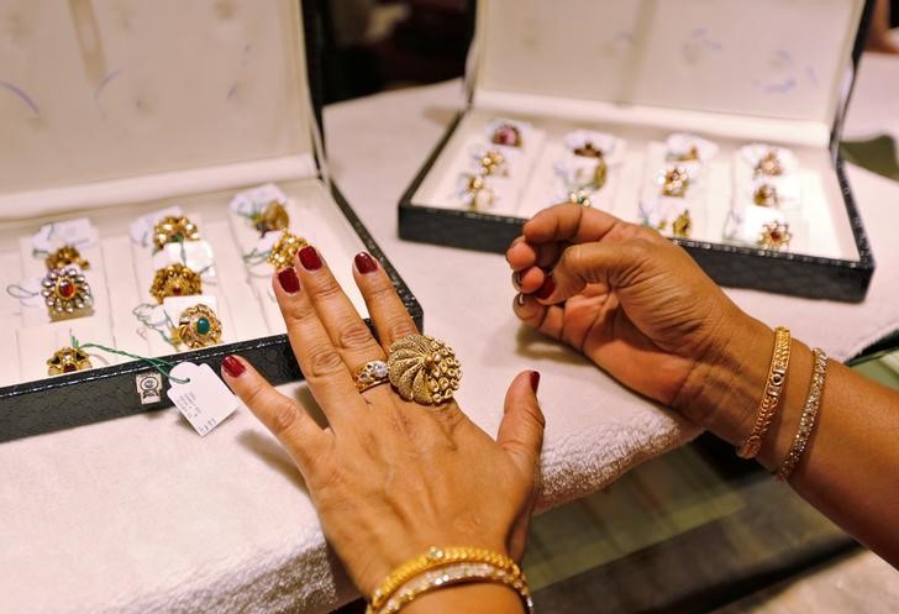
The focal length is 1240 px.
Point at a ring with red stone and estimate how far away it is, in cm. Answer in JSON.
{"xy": [67, 293], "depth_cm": 61.5}
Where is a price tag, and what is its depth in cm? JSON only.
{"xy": [201, 397], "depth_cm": 56.3}
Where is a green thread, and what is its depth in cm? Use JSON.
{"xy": [148, 360], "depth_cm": 55.6}
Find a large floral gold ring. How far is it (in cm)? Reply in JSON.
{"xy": [424, 370], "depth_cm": 53.4}
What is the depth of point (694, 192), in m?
0.746
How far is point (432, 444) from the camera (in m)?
0.519
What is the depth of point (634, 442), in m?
0.585
